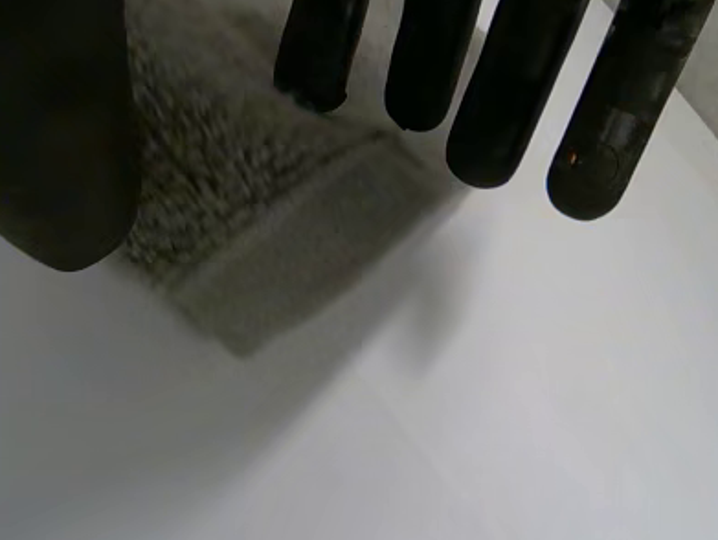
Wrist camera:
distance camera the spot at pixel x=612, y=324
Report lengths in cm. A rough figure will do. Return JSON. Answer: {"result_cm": 24}
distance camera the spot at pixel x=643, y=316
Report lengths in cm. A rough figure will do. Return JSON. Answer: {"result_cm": 26}
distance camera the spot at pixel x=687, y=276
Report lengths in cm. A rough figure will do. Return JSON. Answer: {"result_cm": 32}
